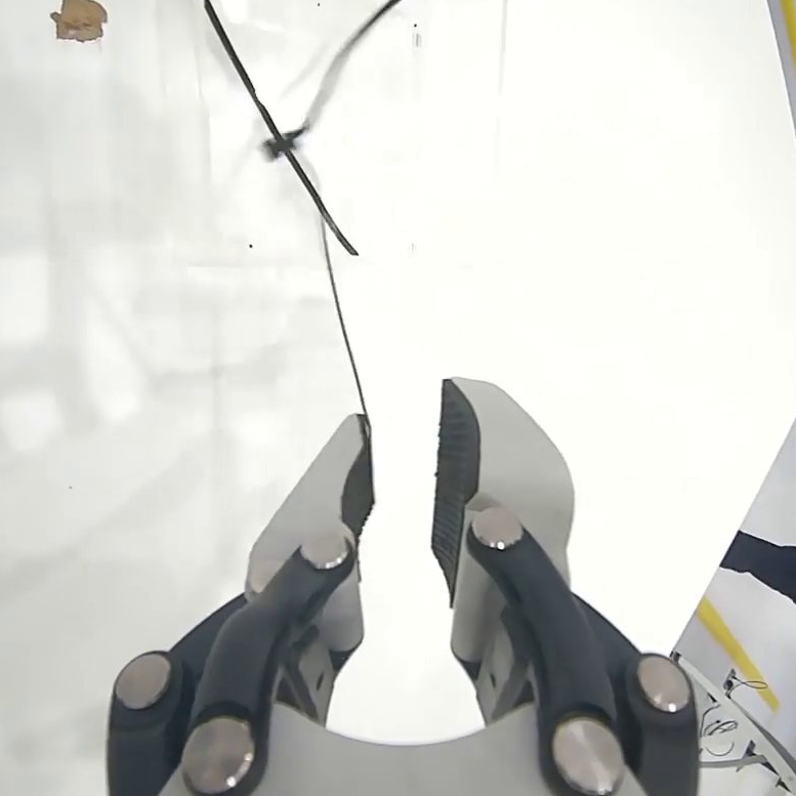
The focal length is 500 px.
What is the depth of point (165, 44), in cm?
13.8
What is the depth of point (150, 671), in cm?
6.6
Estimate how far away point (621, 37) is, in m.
0.24
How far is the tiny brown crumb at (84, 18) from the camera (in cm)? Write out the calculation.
Physical size ≈ 1.3 cm
Endpoints: (50, 15), (105, 20)
Size in the image = √((105 - 50)² + (20 - 15)²) = 55 px
Distance from the camera = focal length × physical size / size in the image = 500 × 1.3 / 55 = 11.8 cm
